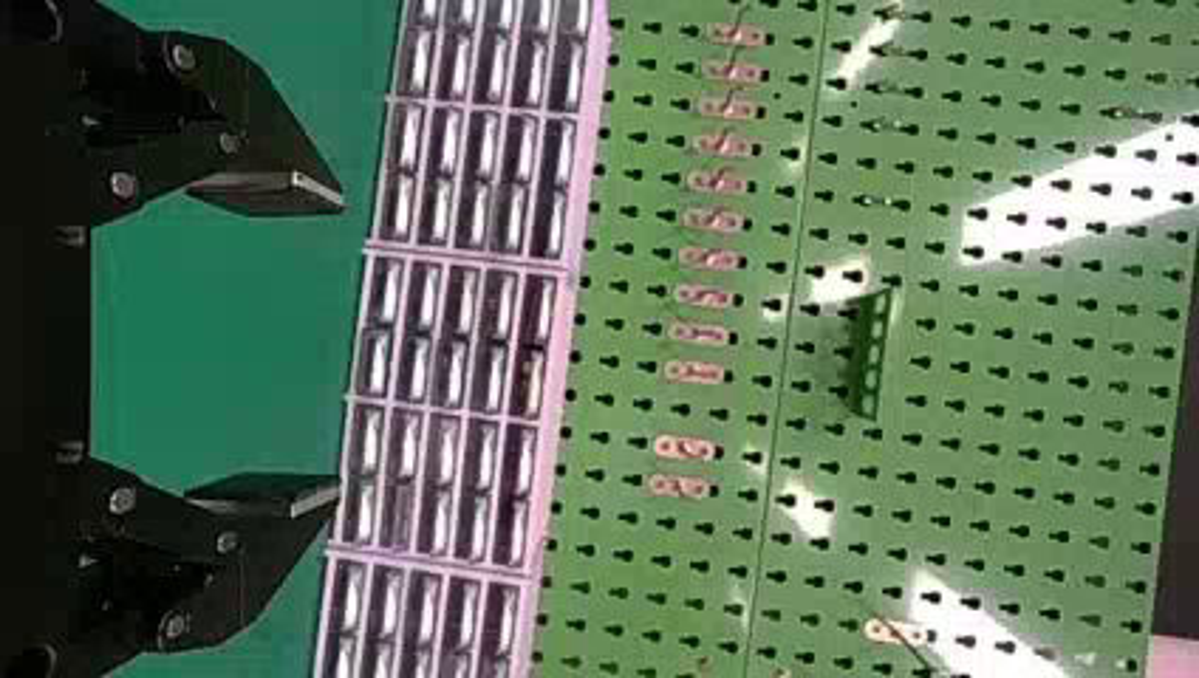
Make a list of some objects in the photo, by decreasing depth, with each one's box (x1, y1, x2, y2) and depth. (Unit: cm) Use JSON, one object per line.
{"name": "green perforated board", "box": [534, 0, 1199, 678], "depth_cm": 72.5}
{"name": "silver battery", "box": [475, 113, 501, 181], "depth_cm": 65.8}
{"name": "silver battery", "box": [390, 175, 416, 240], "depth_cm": 65.7}
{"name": "silver battery", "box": [368, 257, 404, 325], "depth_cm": 65.7}
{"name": "silver battery", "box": [467, 184, 492, 249], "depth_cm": 65.5}
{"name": "silver battery", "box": [416, 266, 441, 333], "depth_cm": 65.5}
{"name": "silver battery", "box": [393, 412, 421, 480], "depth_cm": 65.4}
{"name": "silver battery", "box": [353, 477, 376, 542], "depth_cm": 65.4}
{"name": "silver battery", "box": [435, 418, 461, 489], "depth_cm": 65.3}
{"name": "silver battery", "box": [407, 336, 430, 401], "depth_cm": 65.3}
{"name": "silver battery", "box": [362, 331, 393, 396], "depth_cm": 65.3}
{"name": "silver battery", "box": [455, 268, 481, 336], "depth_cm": 65.1}
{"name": "silver battery", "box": [430, 492, 452, 557], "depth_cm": 65.0}
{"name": "silver battery", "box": [376, 568, 404, 638], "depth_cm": 65.0}
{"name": "silver battery", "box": [467, 494, 489, 562], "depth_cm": 65.0}
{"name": "silver battery", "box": [501, 186, 529, 254], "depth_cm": 64.9}
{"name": "silver battery", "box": [339, 562, 365, 633], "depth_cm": 64.9}
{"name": "silver battery", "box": [484, 347, 506, 412], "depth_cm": 64.8}
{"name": "silver battery", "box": [416, 576, 441, 647], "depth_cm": 64.7}
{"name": "silver battery", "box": [515, 427, 537, 497], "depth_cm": 64.4}

